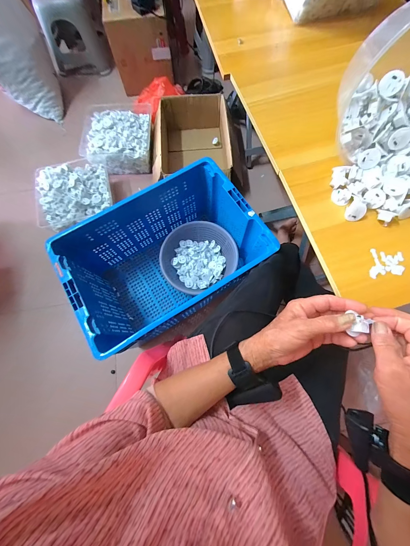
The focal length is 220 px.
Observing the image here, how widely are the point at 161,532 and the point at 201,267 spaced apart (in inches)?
29.07

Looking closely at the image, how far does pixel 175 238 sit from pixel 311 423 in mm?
720

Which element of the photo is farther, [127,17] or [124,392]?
[127,17]

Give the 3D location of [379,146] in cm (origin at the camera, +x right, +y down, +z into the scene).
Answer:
(31.1, -22.5, 39.3)

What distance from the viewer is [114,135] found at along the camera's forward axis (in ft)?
3.24

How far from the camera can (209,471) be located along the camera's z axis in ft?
0.90

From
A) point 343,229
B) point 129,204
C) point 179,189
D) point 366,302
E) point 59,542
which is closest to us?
point 59,542

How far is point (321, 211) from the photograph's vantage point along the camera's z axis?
398 millimetres

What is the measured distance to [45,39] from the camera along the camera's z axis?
1163 millimetres

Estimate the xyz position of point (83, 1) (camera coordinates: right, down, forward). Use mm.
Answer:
(-613, -1368, 1111)

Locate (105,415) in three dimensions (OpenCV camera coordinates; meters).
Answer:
(-0.132, 0.190, 0.295)

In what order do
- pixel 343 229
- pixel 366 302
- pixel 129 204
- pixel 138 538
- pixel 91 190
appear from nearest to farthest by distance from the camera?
1. pixel 138 538
2. pixel 366 302
3. pixel 343 229
4. pixel 129 204
5. pixel 91 190

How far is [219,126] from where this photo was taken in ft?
3.75

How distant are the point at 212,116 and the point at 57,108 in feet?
2.58

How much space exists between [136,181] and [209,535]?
119.1 centimetres

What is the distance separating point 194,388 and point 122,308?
63.0 centimetres

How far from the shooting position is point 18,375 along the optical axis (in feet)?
3.04

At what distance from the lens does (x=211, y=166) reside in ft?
2.40

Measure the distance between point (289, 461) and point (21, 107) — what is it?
1.72m

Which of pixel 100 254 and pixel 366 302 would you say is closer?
pixel 366 302

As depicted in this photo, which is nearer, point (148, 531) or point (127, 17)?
point (148, 531)

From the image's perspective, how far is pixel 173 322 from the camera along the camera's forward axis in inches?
30.94

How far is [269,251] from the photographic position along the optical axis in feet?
2.09
